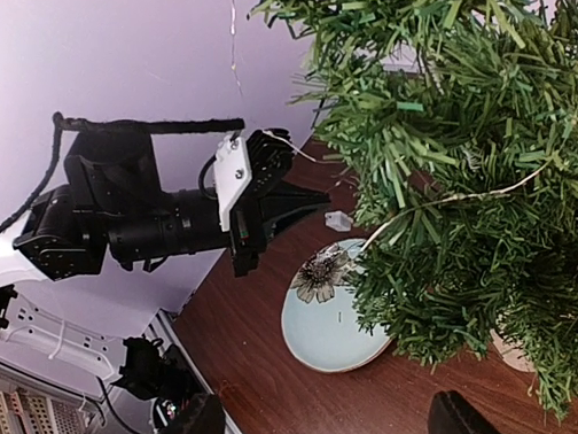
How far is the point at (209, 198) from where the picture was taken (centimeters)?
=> Approximately 32.8 cm.
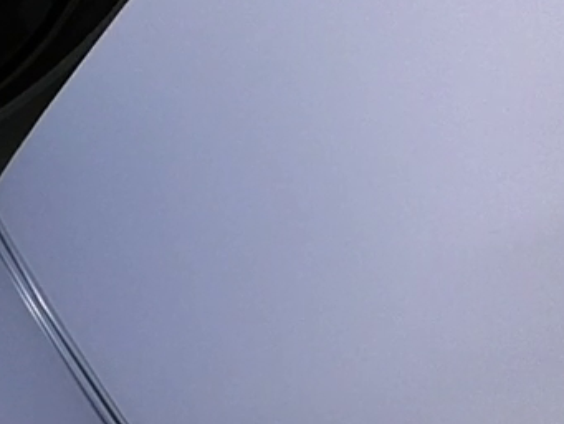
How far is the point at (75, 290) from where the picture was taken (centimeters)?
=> Approximately 84.7 cm.
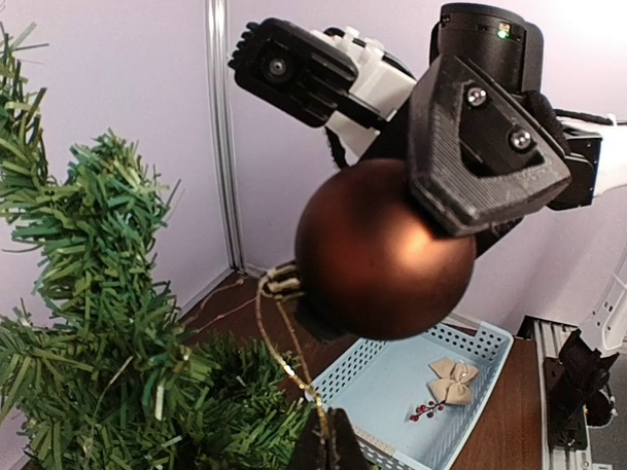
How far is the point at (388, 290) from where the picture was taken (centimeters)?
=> Approximately 7.2 cm.
